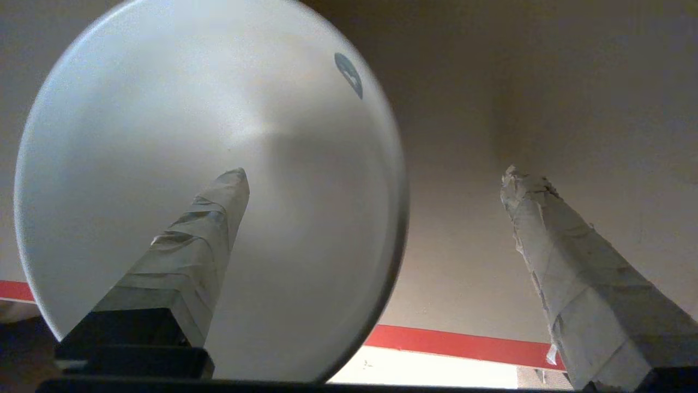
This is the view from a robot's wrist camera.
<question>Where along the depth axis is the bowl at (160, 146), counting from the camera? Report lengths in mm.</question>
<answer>130 mm</answer>
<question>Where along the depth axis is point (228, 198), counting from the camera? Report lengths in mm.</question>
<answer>106 mm</answer>
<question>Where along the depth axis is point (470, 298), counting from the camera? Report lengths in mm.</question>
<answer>135 mm</answer>
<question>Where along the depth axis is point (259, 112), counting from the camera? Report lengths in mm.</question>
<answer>133 mm</answer>
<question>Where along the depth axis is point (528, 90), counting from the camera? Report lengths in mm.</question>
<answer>132 mm</answer>
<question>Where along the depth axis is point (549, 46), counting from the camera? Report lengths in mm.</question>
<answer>130 mm</answer>
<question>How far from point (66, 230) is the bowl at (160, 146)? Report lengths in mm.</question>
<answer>41 mm</answer>
